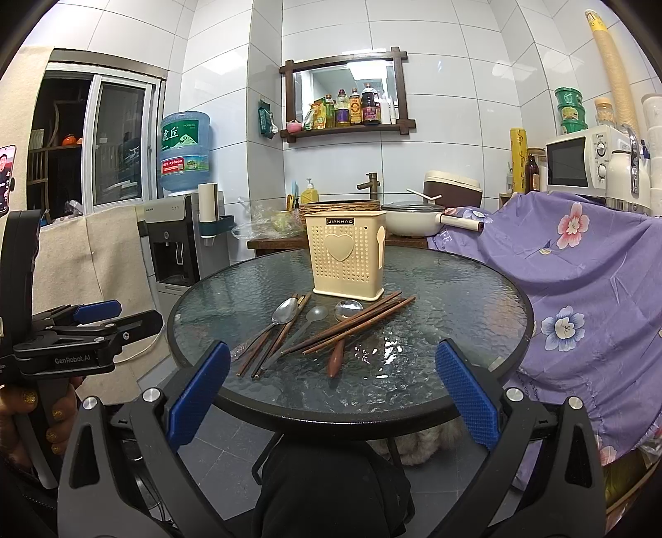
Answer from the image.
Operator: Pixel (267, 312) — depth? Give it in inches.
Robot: 17.4 inches
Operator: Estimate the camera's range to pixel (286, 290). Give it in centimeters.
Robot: 53.9 centimeters
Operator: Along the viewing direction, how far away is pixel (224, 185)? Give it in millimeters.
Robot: 1161 millimeters
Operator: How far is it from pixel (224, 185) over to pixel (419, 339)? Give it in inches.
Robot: 46.5 inches
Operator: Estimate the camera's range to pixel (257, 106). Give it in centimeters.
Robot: 109.9 centimeters
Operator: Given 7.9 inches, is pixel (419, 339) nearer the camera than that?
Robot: No
